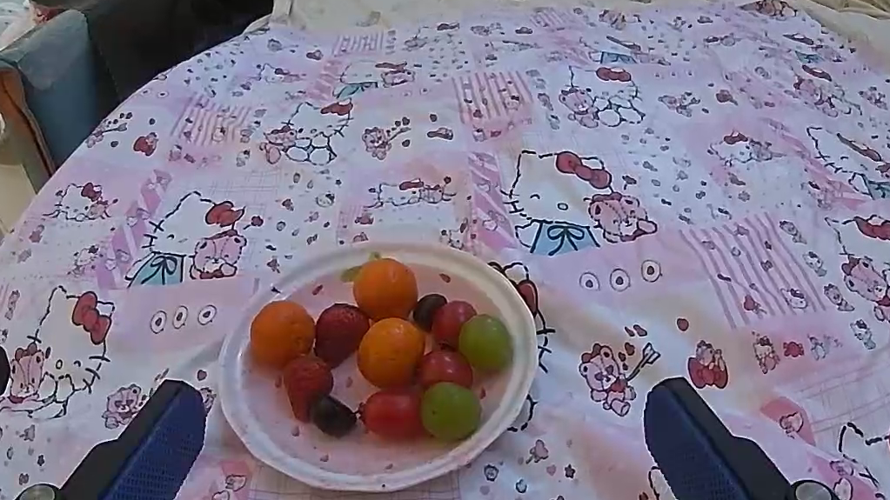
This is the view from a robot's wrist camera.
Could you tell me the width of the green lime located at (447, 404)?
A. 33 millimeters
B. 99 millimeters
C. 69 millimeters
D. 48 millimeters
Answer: A
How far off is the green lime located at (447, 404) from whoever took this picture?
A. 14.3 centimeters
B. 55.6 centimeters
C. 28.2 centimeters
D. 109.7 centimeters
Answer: C
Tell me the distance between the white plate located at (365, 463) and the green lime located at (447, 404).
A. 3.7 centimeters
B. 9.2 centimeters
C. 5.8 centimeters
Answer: C
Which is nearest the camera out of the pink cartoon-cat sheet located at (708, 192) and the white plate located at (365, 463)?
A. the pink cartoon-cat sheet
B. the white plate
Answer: B
